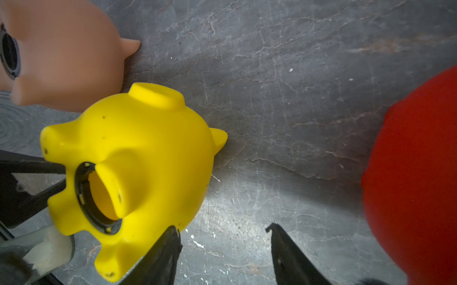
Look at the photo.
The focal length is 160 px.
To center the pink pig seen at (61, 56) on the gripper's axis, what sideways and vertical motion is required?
Left 14.3 centimeters / up 8.8 centimeters.

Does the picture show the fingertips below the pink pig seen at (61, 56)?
Yes.

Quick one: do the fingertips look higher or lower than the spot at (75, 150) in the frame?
Lower.

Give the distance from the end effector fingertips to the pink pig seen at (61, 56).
19.2 centimeters.

